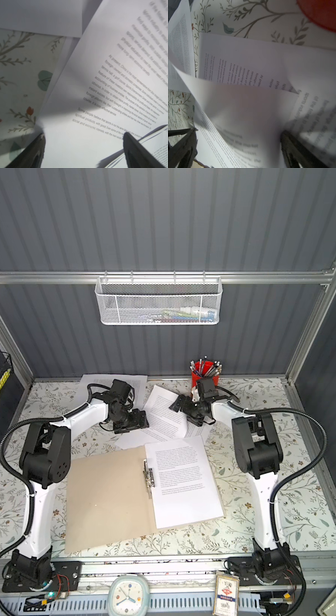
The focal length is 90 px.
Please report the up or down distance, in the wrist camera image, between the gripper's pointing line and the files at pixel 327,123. 28 mm up
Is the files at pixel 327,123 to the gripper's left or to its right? Right
